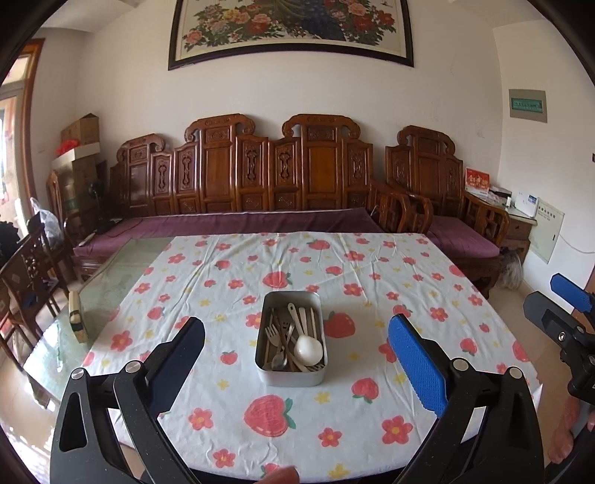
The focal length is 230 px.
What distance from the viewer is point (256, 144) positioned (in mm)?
1378

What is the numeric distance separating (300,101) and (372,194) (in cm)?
79.5

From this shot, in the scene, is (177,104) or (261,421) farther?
(177,104)

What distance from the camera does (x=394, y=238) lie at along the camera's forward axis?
87.0 centimetres

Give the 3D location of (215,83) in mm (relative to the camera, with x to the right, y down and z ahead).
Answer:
(-573, -1194, 1204)

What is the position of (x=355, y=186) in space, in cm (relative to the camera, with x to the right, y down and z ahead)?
(38.8, -44.6, 145.3)

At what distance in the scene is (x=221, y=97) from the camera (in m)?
1.260

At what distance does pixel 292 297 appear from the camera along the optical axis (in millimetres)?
514

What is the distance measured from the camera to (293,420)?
0.296 m

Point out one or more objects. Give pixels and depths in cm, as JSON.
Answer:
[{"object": "worktop", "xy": [409, 283], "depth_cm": 61.2}, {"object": "metal tin", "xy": [267, 376], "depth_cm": 33.6}]

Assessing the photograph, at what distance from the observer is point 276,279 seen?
638 mm

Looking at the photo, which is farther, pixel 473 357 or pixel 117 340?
pixel 117 340

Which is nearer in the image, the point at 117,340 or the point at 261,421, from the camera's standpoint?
the point at 261,421

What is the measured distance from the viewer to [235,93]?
1.253m

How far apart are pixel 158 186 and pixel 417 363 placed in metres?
1.824

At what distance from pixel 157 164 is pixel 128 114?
1.972 feet

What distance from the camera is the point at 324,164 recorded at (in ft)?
4.645

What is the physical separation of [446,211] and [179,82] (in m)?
2.247
